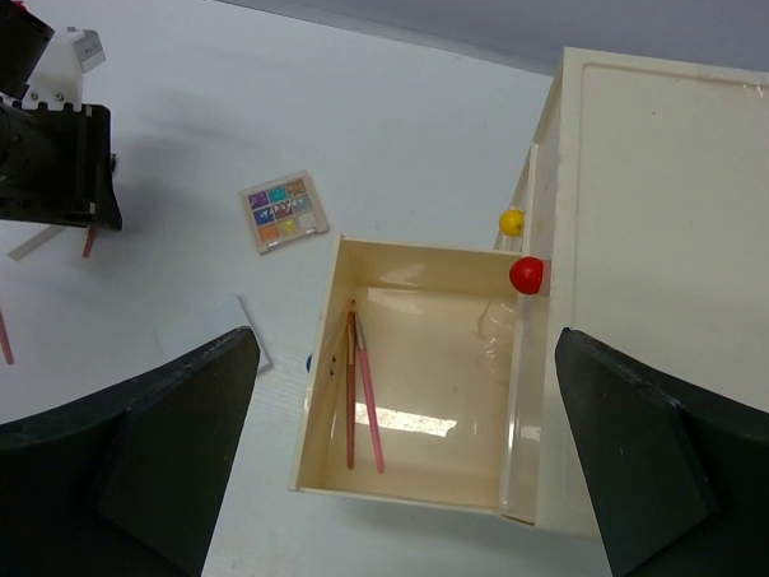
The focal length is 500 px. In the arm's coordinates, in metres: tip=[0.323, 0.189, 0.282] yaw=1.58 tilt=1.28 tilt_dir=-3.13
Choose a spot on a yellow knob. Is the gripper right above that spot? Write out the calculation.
Yellow knob: pixel (511, 223)
Spot straight below the gripper: (407, 427)
Gap right in the picture ≈ 0.073 m
Gap up in the picture ≈ 0.131 m
Picture right, in the arm's axes = (cos(yaw), sin(yaw)) = (cos(1.58), sin(1.58)) = (-0.009, 1.000)
Picture up, in the arm's axes = (-sin(yaw), cos(yaw)) = (-1.000, -0.009)
Move = gap right · picture right + gap up · picture up = 0.073 · (-0.009, 1.000) + 0.131 · (-1.000, -0.009) = (-0.132, 0.072) m
Goal = tip + move = (0.323, 0.189) + (-0.132, 0.072) = (0.191, 0.261) m
Distance to move = √((-0.132)² + 0.072²) = 0.150 m
Lined up (within 0.02 m)? 0.150 ≥ 0.02, so no
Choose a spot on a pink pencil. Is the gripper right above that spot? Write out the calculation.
Pink pencil: pixel (360, 335)
Spot straight below the gripper: (407, 427)
Gap right in the picture ≈ -0.032 m
Gap up in the picture ≈ 0.062 m
Picture right, in the arm's axes = (cos(yaw), sin(yaw)) = (cos(1.58), sin(1.58)) = (-0.009, 1.000)
Picture up, in the arm's axes = (-sin(yaw), cos(yaw)) = (-1.000, -0.009)
Move = gap right · picture right + gap up · picture up = -0.032 · (-0.009, 1.000) + 0.062 · (-1.000, -0.009) = (-0.062, -0.033) m
Goal = tip + move = (0.323, 0.189) + (-0.062, -0.033) = (0.261, 0.156) m
Distance to move = √((-0.062)² + (-0.033)²) = 0.070 m
Lined up (within 0.02 m)? 0.070 ≥ 0.02, so no
